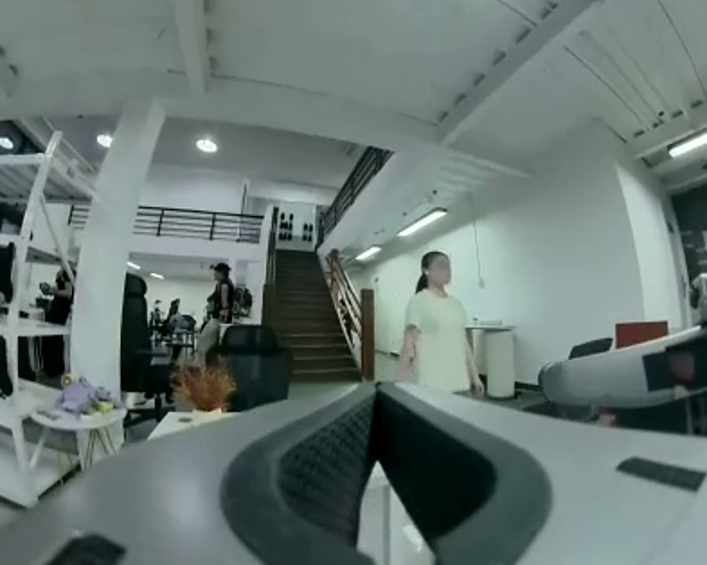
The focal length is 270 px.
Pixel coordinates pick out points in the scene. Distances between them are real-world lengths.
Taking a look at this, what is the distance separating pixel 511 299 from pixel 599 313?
984 mm

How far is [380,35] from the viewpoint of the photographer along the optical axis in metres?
1.212

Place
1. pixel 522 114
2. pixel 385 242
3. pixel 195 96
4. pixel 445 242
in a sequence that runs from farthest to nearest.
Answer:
pixel 385 242
pixel 445 242
pixel 522 114
pixel 195 96

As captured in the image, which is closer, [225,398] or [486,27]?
[225,398]

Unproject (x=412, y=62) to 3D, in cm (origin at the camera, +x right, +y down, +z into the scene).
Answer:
(36.8, -142.1, 139.5)

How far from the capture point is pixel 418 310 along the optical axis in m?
1.490

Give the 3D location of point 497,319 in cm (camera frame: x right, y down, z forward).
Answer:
(165.4, 45.3, 289.6)

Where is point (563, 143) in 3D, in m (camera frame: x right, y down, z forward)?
(2.013, -1.307, 1.958)

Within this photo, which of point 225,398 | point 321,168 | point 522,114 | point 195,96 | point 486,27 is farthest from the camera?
point 321,168

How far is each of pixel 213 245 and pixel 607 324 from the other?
7.078 meters

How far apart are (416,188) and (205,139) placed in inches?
207.31

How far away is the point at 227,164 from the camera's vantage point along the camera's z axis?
647.3 cm

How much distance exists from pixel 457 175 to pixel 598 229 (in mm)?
1591

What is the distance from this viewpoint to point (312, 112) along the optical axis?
1.693 metres

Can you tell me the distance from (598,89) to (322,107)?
212.1cm

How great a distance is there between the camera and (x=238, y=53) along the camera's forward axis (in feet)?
4.335

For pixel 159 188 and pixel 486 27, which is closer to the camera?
pixel 486 27

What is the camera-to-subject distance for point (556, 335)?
7.125 ft

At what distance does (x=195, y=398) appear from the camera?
2.725ft

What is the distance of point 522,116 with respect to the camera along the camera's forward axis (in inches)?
68.81

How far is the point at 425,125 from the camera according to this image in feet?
6.452

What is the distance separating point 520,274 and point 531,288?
0.686 feet

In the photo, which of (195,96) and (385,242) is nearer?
(195,96)
